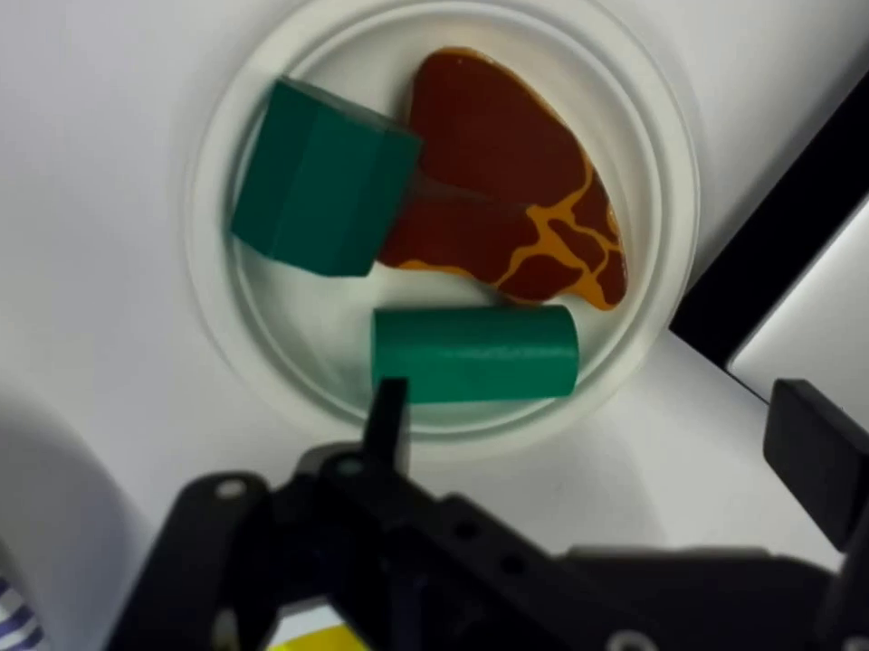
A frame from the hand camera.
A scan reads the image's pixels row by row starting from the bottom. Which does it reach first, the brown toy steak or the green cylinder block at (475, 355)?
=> the green cylinder block
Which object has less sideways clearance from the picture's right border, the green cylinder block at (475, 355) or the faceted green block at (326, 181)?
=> the green cylinder block
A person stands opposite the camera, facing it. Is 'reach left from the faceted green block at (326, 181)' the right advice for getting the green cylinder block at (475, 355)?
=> yes
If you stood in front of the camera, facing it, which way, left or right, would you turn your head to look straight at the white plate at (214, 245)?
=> right
